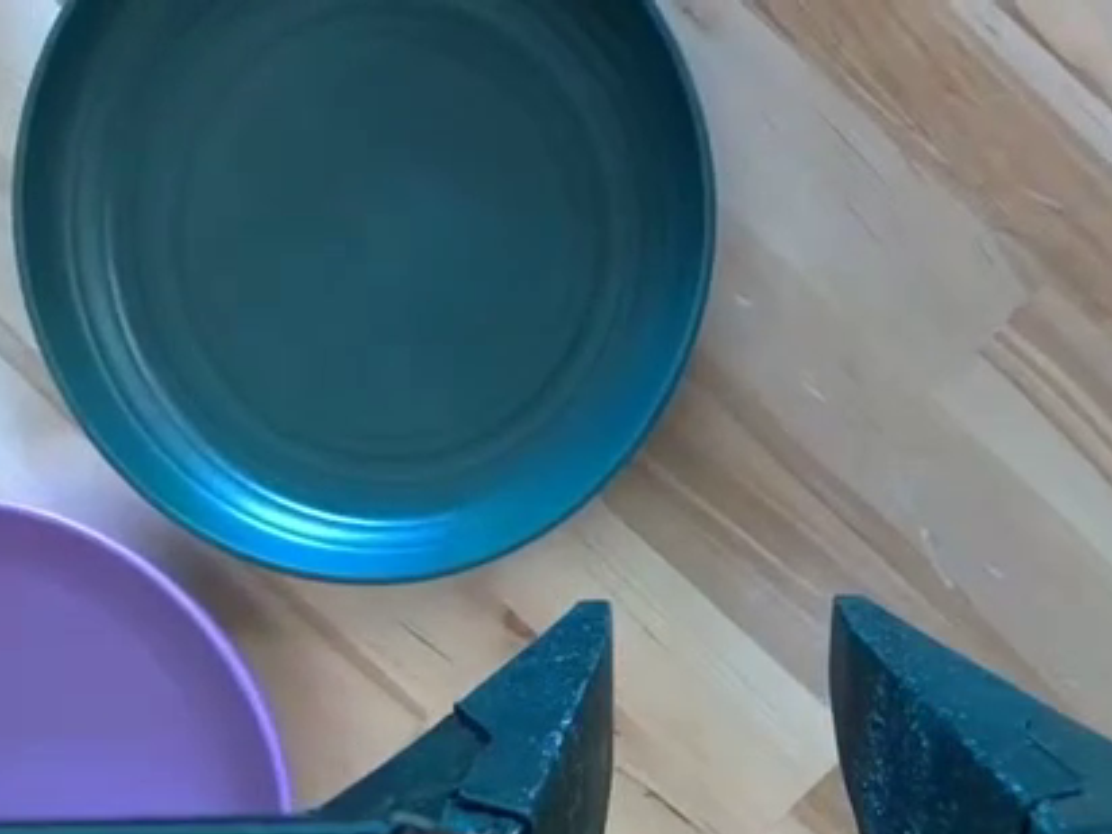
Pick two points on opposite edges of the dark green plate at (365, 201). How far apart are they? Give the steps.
Actual span ≈ 19.3 cm
Opposite edges: (25, 290), (705, 290)
Span in pixels = 705 - 25 = 680 px
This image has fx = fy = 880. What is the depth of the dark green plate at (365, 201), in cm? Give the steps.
Distance = focal length * actual span / span in pixels = 880 * 19.3 / 680 = 25.0 cm
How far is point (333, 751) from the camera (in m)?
0.285
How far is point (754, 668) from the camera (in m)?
0.267
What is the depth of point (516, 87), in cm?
25.0
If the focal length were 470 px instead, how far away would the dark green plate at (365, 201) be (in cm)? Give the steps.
Distance = focal length * actual span / span in pixels = 470 * 19.3 / 680 = 13.3 cm
